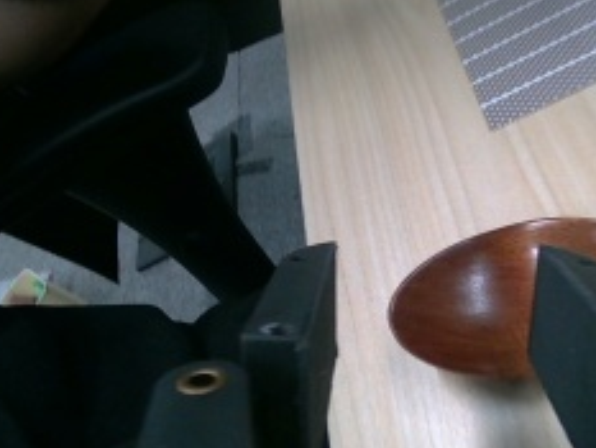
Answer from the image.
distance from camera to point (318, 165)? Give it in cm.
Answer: 22.6
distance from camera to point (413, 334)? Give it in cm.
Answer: 14.3
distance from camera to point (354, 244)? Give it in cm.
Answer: 19.3
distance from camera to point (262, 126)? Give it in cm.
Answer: 145.6
